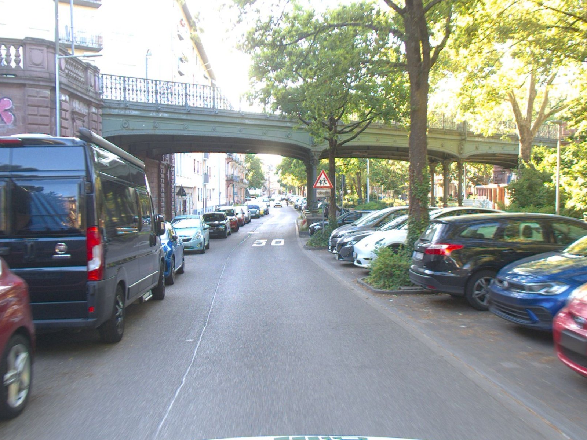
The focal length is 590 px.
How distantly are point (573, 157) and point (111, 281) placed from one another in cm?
2613

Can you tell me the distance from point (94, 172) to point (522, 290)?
209 inches

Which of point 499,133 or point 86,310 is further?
point 499,133

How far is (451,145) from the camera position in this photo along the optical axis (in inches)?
1662

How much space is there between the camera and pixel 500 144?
1779 inches

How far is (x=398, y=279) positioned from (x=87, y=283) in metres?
6.80

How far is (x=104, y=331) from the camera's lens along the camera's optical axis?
285 inches

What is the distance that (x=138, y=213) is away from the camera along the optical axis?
9.09 meters

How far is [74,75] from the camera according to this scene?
24.7 metres

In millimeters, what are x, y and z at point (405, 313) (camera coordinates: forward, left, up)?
(9165, -1734, -1381)

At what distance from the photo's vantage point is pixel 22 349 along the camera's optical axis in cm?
495

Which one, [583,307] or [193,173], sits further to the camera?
[193,173]

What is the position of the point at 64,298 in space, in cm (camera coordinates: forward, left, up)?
(672, 261, -85)

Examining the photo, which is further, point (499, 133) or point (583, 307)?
point (499, 133)

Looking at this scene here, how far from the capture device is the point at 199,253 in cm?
2365

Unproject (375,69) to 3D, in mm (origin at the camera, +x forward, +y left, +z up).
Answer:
(11334, -1566, 2755)

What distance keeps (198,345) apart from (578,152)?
25.8 meters

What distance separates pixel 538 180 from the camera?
33.1 metres

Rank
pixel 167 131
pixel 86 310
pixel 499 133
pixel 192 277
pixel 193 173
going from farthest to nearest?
1. pixel 193 173
2. pixel 499 133
3. pixel 167 131
4. pixel 192 277
5. pixel 86 310

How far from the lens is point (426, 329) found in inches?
316

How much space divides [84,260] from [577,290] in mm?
5236

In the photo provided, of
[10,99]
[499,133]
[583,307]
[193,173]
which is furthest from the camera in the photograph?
[193,173]

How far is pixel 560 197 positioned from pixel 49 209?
21.5 metres
